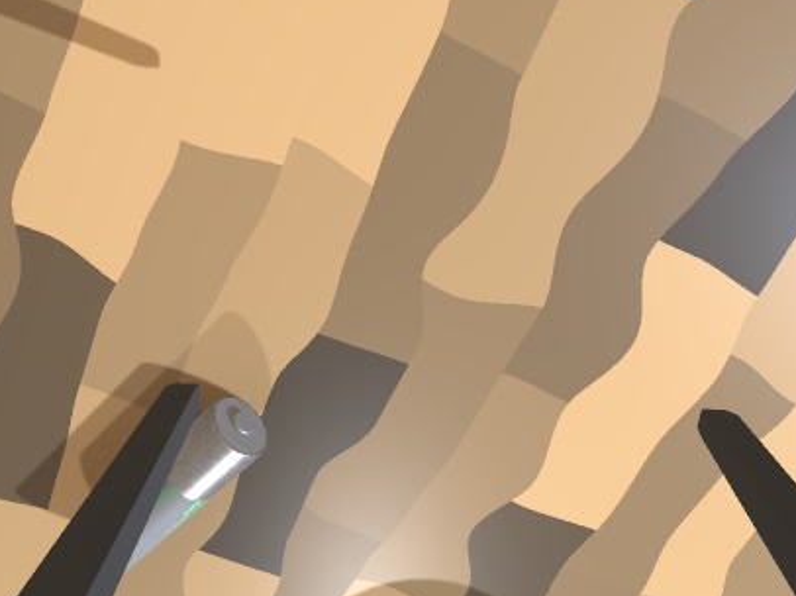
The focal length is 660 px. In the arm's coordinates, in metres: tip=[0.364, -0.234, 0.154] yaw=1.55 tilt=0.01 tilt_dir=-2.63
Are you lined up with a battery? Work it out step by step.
Battery: at (204, 467)
Spot straight below the gripper: (434, 227)
Error right in the picture ≈ -0.062 m
Error up in the picture ≈ -0.069 m
Picture right, in the arm's axes = (cos(yaw), sin(yaw)) = (cos(1.55), sin(1.55)) = (0.021, 1.000)
Picture up, in the arm's axes = (-sin(yaw), cos(yaw)) = (-1.000, 0.021)
Move = error right * picture right + error up * picture up = -0.062 * (0.021, 1.000) + (-0.069) * (-1.000, 0.021) = (0.068, -0.063) m
Target = tip + move = (0.364, -0.234) + (0.068, -0.063) = (0.432, -0.297) m
Length of the move = sqrt(0.068^2 + (-0.063)^2) = 0.093 m
Lined up (within 0.02 m)? 0.093 >= 0.02, so no
